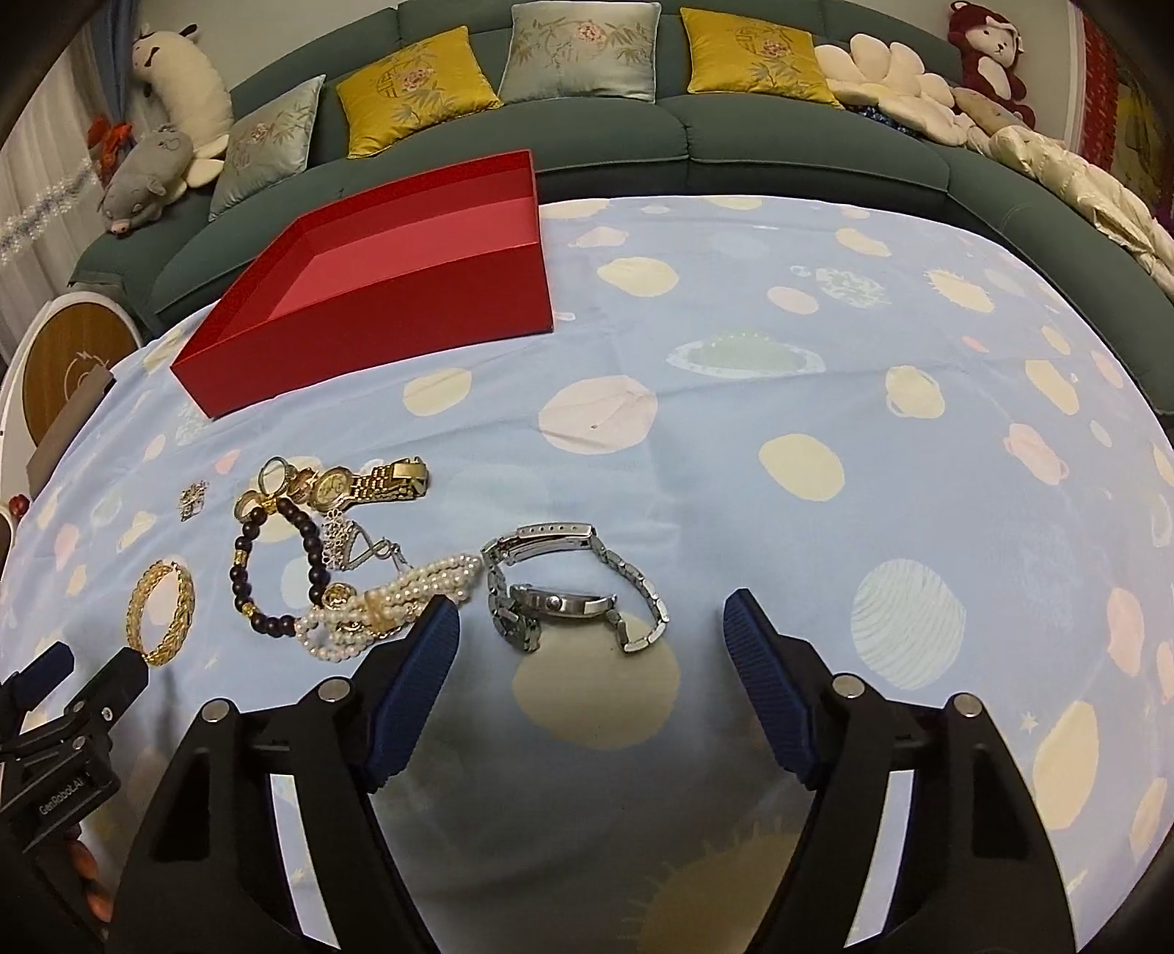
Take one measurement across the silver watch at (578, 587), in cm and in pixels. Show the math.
Physical span ≈ 5.1 cm
Edges: (488, 587), (653, 588)
Span in the image = √((653 - 488)² + (588 - 587)²) = 165 px
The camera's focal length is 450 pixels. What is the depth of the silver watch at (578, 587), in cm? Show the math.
Depth = focal length · physical span / span in the image = 450 · 5.1 / 165 = 13.9 cm
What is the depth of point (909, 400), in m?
0.17
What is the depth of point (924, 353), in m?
0.19
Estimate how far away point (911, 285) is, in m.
0.23
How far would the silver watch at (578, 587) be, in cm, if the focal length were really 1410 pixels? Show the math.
Depth = focal length · physical span / span in the image = 1410 · 5.1 / 165 = 43.6 cm
